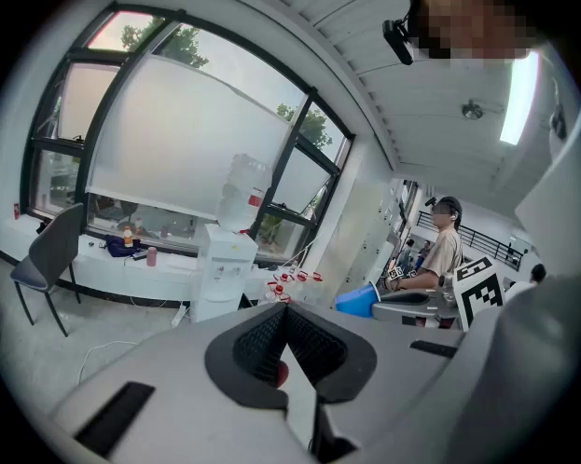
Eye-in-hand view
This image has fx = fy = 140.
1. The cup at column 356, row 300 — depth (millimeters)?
217 millimeters.
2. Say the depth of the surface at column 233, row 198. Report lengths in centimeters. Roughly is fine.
Close to 72 centimeters.
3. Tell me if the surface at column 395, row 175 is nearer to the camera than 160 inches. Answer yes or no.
yes
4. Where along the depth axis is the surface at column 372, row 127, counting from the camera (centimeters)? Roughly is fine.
I'd estimate 160 centimeters.
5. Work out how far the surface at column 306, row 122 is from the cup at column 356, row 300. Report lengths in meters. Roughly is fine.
About 1.91 meters.
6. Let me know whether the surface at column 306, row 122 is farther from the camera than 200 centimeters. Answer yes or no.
no
